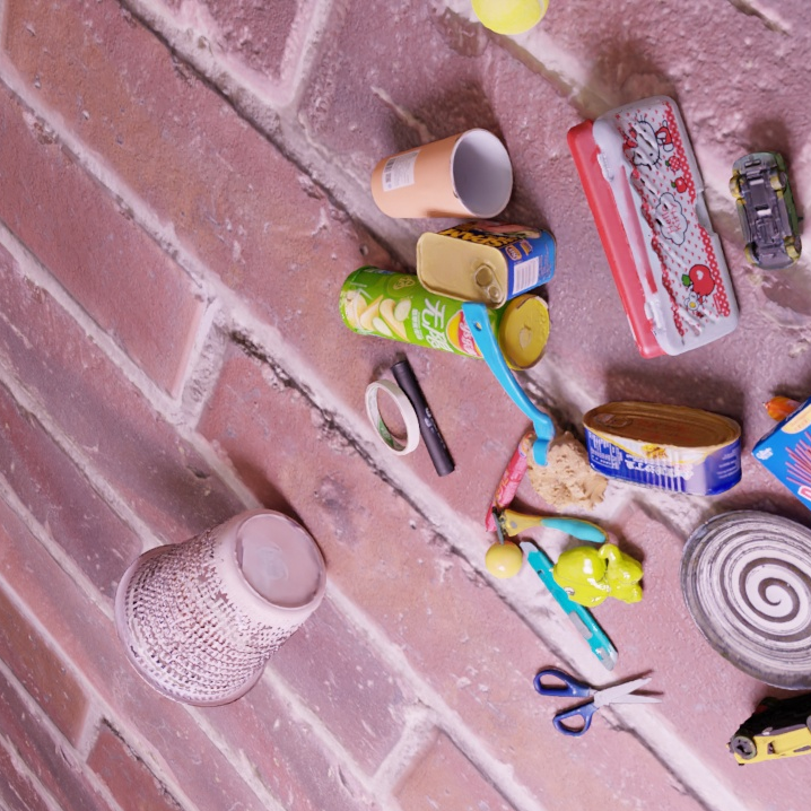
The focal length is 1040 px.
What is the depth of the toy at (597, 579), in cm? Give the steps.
Edges: (553, 575), (643, 575)
Real span across the view ≈ 9.0 cm
Span in pixels = 643 - 553 = 90 px
Distance = focal length · real span / span in pixels = 1040 · 9.0 / 90 = 104.0 cm
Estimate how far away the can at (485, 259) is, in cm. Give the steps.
Edges: (416, 253), (555, 271)
Real span across the view ≈ 12.8 cm
Span in pixels = √((555 - 416)² + (271 - 253)²) = 140 px
Distance = focal length · real span / span in pixels = 1040 · 12.8 / 140 = 95.1 cm
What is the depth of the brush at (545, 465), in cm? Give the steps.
Edges: (463, 305), (598, 503)
Real span across the view ≈ 22.0 cm
Span in pixels = √((598 - 463)² + (503 - 305)²) = 240 px
Distance = focal length · real span / span in pixels = 1040 · 22.0 / 240 = 95.3 cm
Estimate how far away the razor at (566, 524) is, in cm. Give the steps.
Edges: (495, 525), (604, 530)
Real span across the view ≈ 11.1 cm
Span in pixels = √((604 - 495)² + (530 - 525)²) = 109 px
Distance = focal length · real span / span in pixels = 1040 · 11.1 / 109 = 105.9 cm
